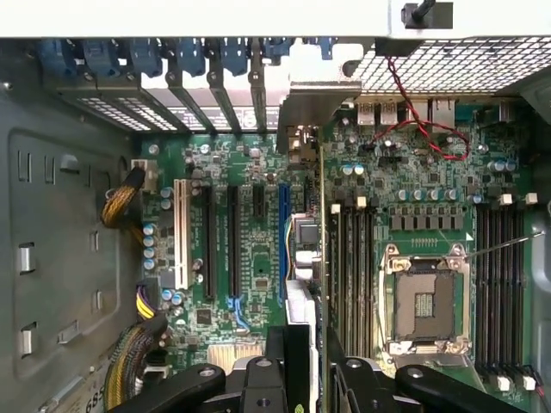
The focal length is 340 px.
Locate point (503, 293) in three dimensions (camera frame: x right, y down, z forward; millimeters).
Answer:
(188, 69, 276)

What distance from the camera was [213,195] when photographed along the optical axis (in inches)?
10.82

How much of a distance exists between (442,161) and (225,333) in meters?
0.228

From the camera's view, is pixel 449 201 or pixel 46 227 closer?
pixel 46 227

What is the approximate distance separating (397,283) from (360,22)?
8.34 inches

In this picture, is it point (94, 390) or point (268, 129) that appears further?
point (268, 129)

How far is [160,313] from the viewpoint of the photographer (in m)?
0.230

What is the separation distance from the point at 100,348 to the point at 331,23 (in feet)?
0.762

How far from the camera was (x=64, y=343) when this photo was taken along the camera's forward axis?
18.3 centimetres

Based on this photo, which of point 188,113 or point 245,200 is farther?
point 245,200

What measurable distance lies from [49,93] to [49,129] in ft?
0.059

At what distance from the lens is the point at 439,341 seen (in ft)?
0.917

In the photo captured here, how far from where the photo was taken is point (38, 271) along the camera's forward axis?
164mm

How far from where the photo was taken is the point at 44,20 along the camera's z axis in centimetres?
12.2

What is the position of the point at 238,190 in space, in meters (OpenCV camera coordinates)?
(-0.029, -0.016, 0.271)

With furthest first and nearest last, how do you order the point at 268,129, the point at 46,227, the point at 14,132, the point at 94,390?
1. the point at 268,129
2. the point at 94,390
3. the point at 46,227
4. the point at 14,132

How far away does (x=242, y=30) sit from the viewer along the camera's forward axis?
0.124 m

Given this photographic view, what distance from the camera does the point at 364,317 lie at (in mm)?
279

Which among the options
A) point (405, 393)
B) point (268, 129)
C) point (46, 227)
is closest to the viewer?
point (405, 393)

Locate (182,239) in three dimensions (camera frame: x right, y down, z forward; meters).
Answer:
(-0.073, 0.023, 0.266)

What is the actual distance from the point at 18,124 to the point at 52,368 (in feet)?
0.401

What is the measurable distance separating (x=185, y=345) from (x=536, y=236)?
0.305 meters

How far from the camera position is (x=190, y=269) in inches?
10.76
